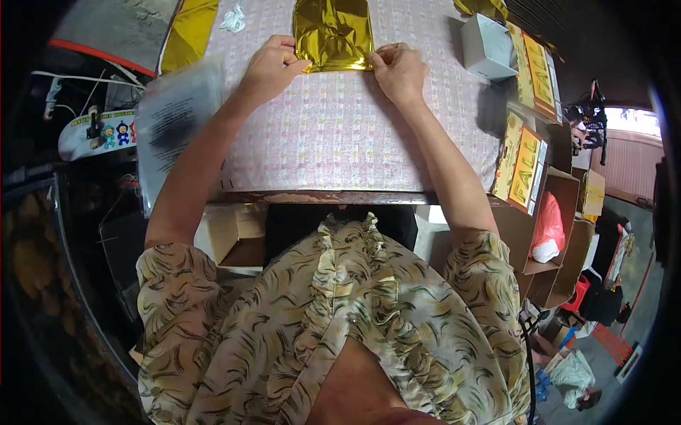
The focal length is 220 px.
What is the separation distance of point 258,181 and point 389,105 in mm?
258

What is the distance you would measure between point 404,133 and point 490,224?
0.206 m

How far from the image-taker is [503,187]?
352 mm

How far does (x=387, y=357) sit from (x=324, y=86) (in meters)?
0.387

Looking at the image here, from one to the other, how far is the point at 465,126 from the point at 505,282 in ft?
0.939

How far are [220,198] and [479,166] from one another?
1.571 ft

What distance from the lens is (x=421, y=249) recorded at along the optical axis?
1.169 metres

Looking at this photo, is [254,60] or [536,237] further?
[536,237]

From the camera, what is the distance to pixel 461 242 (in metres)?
0.293

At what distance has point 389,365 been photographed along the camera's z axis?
15.9 centimetres

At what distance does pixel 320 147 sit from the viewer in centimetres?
34.5

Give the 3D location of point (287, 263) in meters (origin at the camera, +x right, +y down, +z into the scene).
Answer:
(-0.060, 0.064, 0.260)

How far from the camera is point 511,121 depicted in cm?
32.2

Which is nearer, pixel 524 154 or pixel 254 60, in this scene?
pixel 254 60

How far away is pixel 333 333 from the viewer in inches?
7.46

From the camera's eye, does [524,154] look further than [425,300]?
Yes

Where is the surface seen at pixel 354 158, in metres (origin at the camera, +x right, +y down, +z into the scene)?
(0.031, -0.086, 0.350)

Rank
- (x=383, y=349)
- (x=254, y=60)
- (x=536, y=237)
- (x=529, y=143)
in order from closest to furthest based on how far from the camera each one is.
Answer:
1. (x=383, y=349)
2. (x=254, y=60)
3. (x=529, y=143)
4. (x=536, y=237)

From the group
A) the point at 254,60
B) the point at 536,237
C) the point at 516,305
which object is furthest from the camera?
the point at 536,237

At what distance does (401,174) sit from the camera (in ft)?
1.162

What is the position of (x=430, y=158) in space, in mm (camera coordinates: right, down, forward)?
(141, -80, 298)

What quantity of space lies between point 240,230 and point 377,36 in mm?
1037

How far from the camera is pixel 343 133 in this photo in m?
0.343
